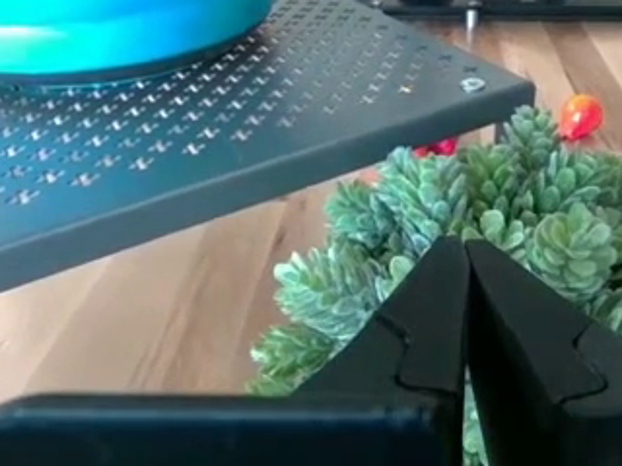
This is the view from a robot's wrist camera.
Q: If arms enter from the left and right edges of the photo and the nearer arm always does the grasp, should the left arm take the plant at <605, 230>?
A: no
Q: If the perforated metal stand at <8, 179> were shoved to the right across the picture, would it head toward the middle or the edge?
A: the middle
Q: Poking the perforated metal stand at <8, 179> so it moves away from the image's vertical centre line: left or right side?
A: right
